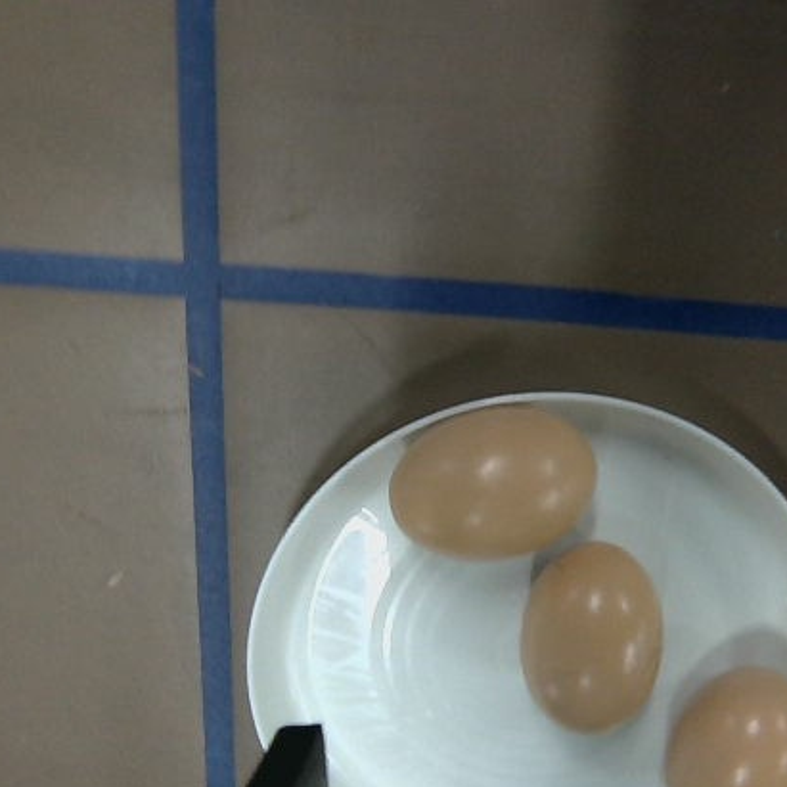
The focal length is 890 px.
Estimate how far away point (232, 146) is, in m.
0.239
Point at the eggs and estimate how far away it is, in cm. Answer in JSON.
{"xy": [590, 634], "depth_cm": 25.8}
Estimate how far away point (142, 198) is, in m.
0.243
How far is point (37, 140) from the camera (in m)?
0.236
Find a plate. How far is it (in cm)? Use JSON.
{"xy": [387, 709], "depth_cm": 29.7}
